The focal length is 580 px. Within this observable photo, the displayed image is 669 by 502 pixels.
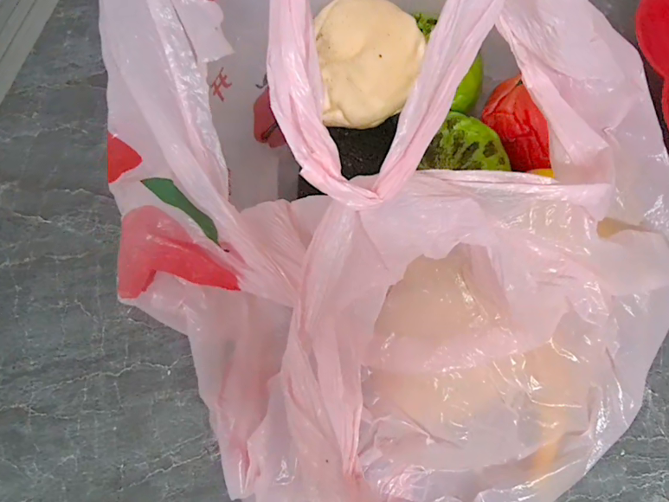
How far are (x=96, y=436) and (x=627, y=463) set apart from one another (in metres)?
0.290

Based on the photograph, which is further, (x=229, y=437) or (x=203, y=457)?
(x=203, y=457)

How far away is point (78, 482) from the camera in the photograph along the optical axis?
327mm

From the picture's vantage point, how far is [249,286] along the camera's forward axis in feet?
0.723

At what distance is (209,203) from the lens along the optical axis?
21.7cm

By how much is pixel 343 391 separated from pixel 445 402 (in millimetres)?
55

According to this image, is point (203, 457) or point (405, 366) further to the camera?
point (203, 457)

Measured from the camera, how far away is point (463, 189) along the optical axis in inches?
8.43

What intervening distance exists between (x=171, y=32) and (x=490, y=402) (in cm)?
19.4

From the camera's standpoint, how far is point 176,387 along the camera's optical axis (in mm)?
343

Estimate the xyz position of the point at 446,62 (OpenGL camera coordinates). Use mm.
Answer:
(39, 60, -194)

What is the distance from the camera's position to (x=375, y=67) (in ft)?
0.994

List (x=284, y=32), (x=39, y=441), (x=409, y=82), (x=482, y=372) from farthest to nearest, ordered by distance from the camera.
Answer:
(x=39, y=441), (x=409, y=82), (x=482, y=372), (x=284, y=32)

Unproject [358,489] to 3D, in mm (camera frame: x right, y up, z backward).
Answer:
(12, -97, -252)

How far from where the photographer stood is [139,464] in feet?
1.074

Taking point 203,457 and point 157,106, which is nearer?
point 157,106

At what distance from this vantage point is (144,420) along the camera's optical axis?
13.27 inches

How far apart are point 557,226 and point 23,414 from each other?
29.7 cm

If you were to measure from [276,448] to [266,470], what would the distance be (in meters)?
0.010

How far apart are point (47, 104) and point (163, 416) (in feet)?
0.755

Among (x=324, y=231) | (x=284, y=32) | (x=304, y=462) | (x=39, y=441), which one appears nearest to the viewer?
(x=284, y=32)

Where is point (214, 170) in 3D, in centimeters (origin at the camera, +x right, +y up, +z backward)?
(-4.1, 2.7, -22.2)

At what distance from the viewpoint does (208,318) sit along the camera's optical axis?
0.227m
